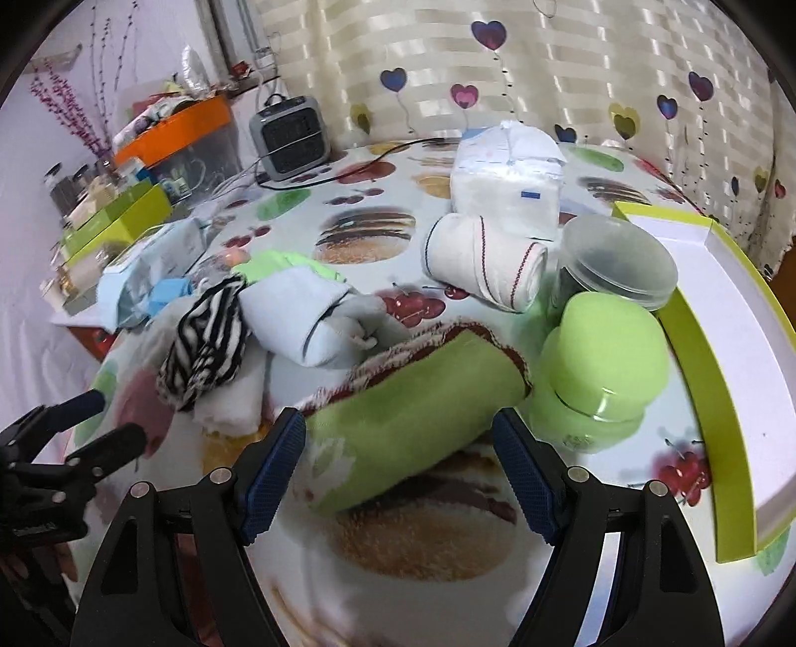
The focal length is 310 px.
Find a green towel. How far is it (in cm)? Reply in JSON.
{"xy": [393, 430], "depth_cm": 11.2}
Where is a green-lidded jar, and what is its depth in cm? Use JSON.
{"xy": [603, 365], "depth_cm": 8.4}
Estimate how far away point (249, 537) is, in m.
0.058
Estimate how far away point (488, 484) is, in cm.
12.1
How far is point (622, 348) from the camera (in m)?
0.085
